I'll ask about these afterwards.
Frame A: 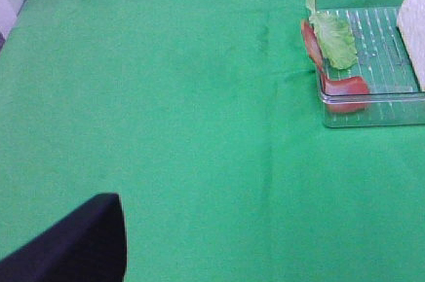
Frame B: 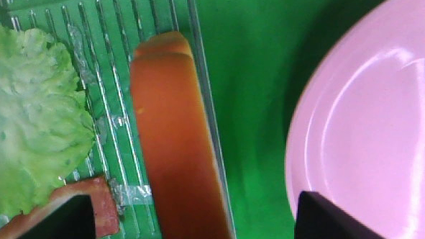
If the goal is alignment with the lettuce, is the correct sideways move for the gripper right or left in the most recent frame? left
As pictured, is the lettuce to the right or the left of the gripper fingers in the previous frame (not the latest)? right
